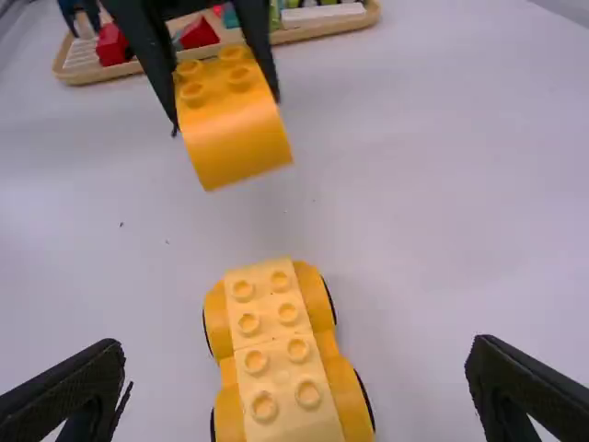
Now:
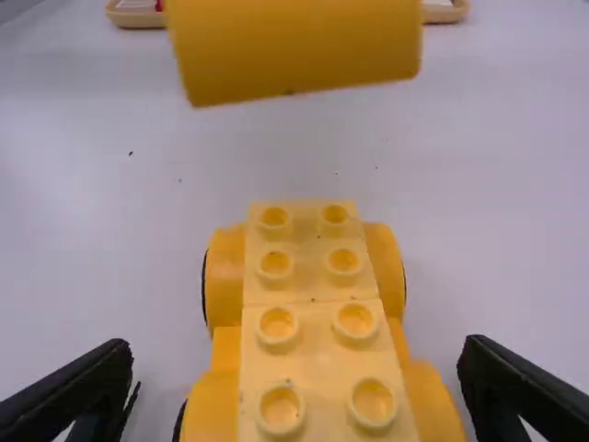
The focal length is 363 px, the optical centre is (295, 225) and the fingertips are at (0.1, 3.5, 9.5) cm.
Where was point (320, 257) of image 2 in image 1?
[273, 310]
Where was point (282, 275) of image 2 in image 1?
[252, 328]
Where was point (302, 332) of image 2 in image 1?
[268, 361]
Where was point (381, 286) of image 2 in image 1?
[313, 317]
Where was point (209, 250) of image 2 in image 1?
[205, 309]
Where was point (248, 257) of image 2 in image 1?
[230, 317]
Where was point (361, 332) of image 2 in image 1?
[300, 354]
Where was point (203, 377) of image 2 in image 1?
[219, 393]
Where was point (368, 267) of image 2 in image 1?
[302, 311]
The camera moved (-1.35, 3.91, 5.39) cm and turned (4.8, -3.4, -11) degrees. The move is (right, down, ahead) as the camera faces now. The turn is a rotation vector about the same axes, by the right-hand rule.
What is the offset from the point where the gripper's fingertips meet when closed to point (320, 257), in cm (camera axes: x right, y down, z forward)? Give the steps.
Match in image 1: (273, 310)
Lens distortion: small
With the camera's turn undone = (273, 310) rotated by (-4.8, 3.4, 11) degrees = (275, 338)
Disparity in y = 338 - 257 = 81 px
Pixels from centre = 338 - 225 = 113 px
Depth = (focal length · move down - pixels from centre · move ahead) / disparity = (363 · 3.91 - 113 · 5.39) / 81 = (1419.33 - 609.07) / 81 = 810.26 / 81 = 10.0 cm
Right of the camera = (x - centre x) · depth / focal length = (320 - 295) · 10.0 / 363 = 0.7 cm
Down from the camera = (y - centre y) · depth / focal length = (257 - 225) · 10.0 / 363 = 0.9 cm
From the fingertips = (right, down, depth) - fingertips = (0.7, 0.9, 10.0) - (0.1, 3.5, 9.5) = (0.6, -2.6, 0.5) cm
Between the fingers? no
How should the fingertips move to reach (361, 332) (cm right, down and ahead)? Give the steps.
Match in image 1: (300, 354)
Lens distortion: small
With the camera's turn undone = (300, 354) rotated by (-4.8, 3.4, 11) degrees = (293, 390)
Disparity in x = 293 - 361 = -68 px
Pixels from centre = 293 - 295 = -2 px
Depth = (focal length · move right - pixels from centre · move ahead) / disparity = (363 · (-1.35) - (-2) · 5.39) / (-68) = (-490.05 - (-10.78)) / (-68) = -479.27 / (-68) = 7.0 cm
Right of the camera = (x - centre x) · depth / focal length = (361 - 295) · 7.0 / 363 = 1.3 cm
Down from the camera = (y - centre y) · depth / focal length = (332 - 225) · 7.0 / 363 = 2.1 cm
From the fingertips = (right, down, depth) - fingertips = (1.3, 2.1, 7.0) - (0.1, 3.5, 9.5) = (1.2, -1.4, -2.5) cm
Between the fingers? no
